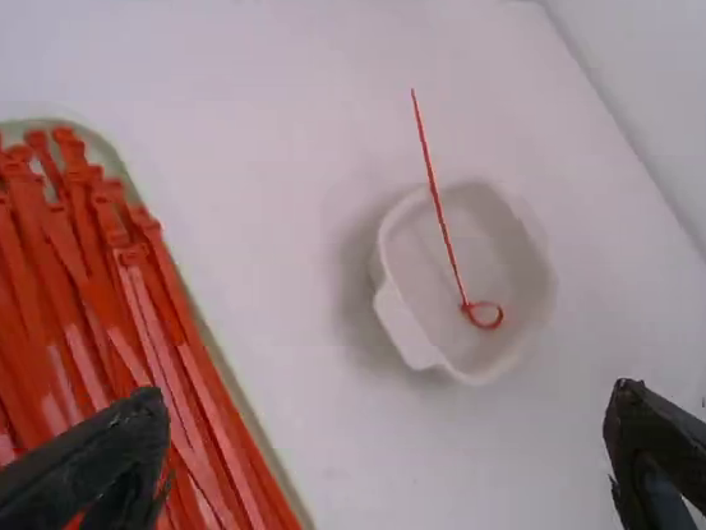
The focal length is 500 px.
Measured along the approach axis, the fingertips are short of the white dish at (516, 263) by 0.335 m.
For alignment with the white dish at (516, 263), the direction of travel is right.
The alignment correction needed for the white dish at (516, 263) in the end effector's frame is 0.121 m right and 0.163 m down.
